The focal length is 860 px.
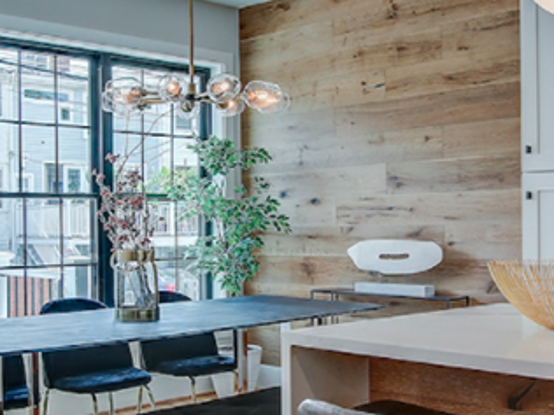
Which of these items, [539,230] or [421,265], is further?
[421,265]

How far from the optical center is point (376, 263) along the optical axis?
5034 mm

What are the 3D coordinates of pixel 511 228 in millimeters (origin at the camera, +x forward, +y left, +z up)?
(4546, -1235, -112)

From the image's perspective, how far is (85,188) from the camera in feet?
17.6

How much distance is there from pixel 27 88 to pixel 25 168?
1.56ft

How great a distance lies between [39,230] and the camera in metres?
5.13

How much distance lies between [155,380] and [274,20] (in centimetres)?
253

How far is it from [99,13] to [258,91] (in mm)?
1749

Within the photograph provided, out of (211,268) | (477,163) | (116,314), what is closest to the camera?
(116,314)

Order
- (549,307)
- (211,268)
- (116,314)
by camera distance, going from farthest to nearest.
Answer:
(211,268) → (116,314) → (549,307)

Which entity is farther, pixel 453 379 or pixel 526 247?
pixel 526 247

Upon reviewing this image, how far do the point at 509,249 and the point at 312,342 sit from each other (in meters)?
2.87

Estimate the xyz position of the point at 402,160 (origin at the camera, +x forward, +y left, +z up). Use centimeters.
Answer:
(510, -74, 28)

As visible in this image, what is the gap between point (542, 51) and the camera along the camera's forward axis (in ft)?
12.9

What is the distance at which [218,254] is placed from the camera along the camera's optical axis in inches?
221

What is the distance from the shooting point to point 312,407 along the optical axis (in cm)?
170

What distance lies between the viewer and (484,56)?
15.3ft

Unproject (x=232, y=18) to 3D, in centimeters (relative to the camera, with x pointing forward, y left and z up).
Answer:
(608, 31, 132)

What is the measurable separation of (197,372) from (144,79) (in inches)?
85.4

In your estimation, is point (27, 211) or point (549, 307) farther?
point (27, 211)

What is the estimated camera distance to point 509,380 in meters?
1.94

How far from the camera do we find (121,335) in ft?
10.8

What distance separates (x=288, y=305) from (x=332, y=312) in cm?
31
